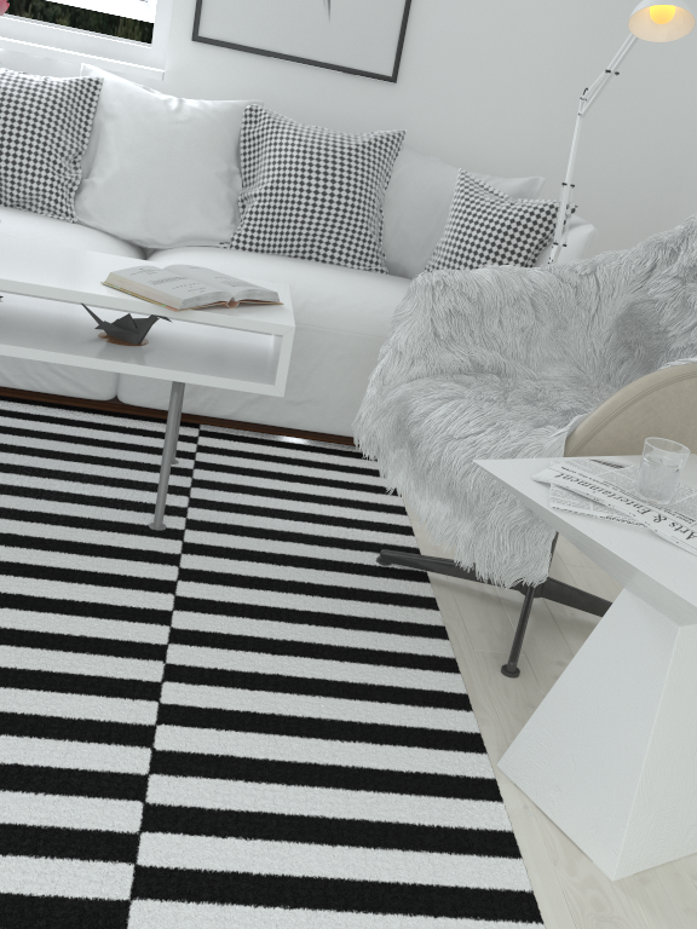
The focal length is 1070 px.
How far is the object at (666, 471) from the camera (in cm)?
159.8
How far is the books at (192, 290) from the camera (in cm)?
238.9
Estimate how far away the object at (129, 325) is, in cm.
243.6
